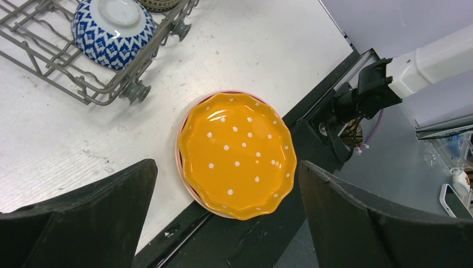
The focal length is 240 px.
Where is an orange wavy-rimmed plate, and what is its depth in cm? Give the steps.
Position in the image: (235, 142)
Edge pixels: (221, 93), (252, 216)
Apparent span = √((252 − 221)² + (216 − 93)²) = 127 px
True span ≈ 19.2 cm
Depth = focal length × true span / apparent span = 240 × 19.2 / 127 = 36.3 cm
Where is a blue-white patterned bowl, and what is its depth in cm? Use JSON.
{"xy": [112, 27], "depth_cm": 31.1}
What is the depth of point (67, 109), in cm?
31.4
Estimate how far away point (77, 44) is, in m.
0.33
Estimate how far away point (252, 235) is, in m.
0.39
